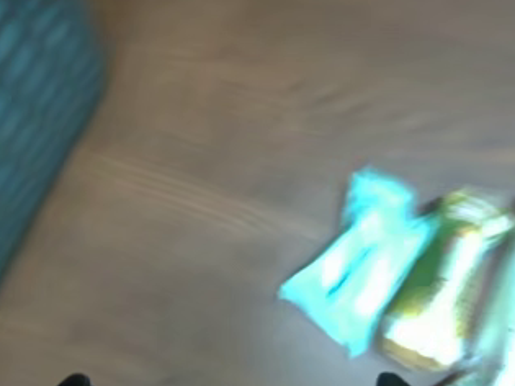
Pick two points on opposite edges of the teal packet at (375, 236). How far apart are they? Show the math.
Physical span ≈ 14.2 cm
Opposite edges: (319, 325), (408, 186)
Span in the image = √((408 − 319)² + (325 − 186)²) = 165 px
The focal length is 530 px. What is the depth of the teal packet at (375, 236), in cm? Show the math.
Distance = focal length × physical span ÷ span in the image = 530 × 14.2 ÷ 165 = 45.6 cm
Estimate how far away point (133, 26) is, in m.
0.52
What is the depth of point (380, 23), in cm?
49.3
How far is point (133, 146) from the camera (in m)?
0.49
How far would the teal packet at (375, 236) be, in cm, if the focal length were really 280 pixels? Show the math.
Distance = focal length × physical span ÷ span in the image = 280 × 14.2 ÷ 165 = 24.1 cm
